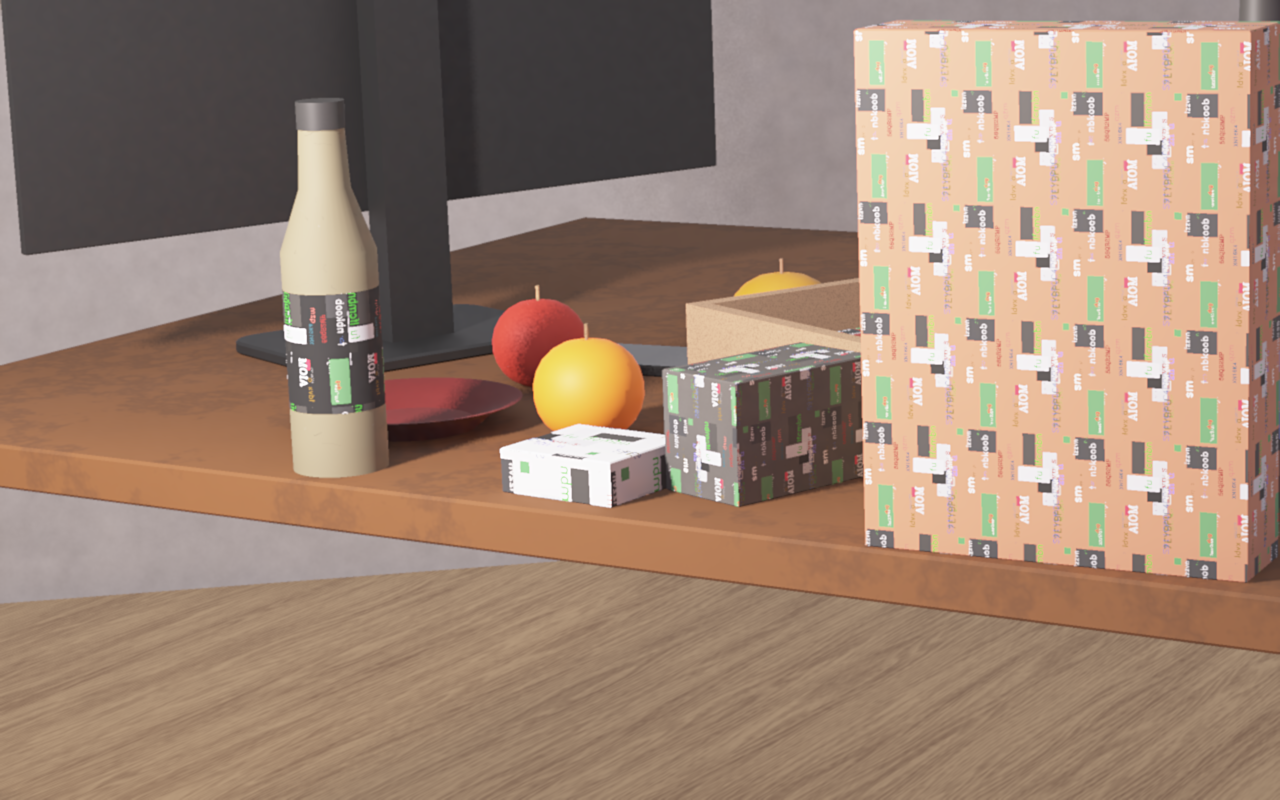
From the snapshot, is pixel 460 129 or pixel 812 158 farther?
pixel 812 158

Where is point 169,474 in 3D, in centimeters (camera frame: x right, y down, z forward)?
(-30.1, 4.8, 184.2)

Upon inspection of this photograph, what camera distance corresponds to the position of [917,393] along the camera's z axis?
5.071 ft

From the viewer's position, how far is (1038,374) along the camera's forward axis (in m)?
1.510

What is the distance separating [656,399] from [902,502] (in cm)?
44.7

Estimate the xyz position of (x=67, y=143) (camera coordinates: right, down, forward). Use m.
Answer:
(-0.403, -0.180, 2.029)

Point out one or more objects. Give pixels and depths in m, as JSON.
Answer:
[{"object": "bottle", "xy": [331, 309], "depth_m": 1.769}]

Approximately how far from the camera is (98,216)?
2051mm

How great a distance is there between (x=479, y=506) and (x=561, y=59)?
645 mm

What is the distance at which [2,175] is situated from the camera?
456.2 centimetres

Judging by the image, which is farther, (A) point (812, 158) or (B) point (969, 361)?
(A) point (812, 158)

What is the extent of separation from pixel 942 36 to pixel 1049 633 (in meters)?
2.897

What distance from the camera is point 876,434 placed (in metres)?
1.562

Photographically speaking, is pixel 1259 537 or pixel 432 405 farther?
pixel 432 405

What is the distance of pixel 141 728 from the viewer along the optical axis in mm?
4023

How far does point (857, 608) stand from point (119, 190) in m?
2.567

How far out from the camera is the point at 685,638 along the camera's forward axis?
4.354 metres

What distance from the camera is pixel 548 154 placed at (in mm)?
2270
